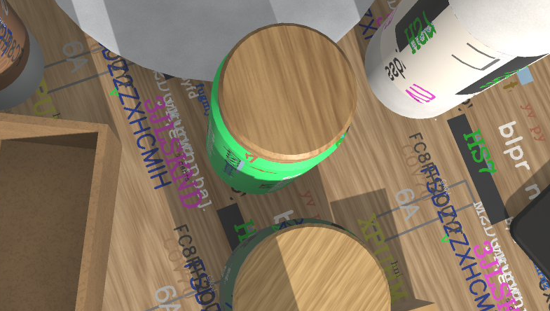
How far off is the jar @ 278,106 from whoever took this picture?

29.5 centimetres.

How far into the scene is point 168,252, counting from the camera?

43.1 centimetres.

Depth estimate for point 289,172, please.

32.0 centimetres.

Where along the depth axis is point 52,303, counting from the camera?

41.5 centimetres.

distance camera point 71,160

42.9 centimetres.

